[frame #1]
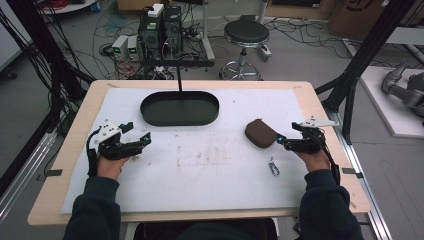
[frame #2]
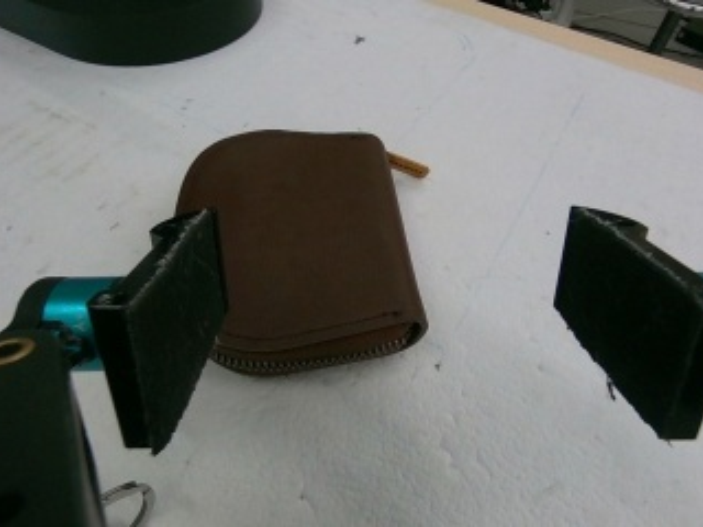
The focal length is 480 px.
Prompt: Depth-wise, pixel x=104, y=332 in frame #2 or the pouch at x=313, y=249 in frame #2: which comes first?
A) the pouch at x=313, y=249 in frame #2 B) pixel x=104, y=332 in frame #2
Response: B

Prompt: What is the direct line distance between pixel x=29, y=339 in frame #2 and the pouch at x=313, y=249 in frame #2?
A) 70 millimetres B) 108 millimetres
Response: B

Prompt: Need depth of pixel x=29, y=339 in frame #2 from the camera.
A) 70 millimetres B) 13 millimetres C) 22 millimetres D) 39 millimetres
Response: A

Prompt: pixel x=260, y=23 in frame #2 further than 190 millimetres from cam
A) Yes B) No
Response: A

